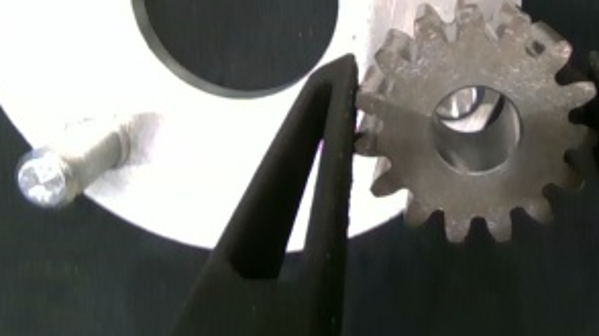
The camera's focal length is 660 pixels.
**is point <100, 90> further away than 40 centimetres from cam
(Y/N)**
N

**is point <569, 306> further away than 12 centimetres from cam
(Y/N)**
Y

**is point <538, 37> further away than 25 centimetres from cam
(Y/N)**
N

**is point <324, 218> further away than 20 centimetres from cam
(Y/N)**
N

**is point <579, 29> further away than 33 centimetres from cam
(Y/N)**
N

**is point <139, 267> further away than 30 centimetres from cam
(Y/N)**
N

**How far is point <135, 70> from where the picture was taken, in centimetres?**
17.7 centimetres

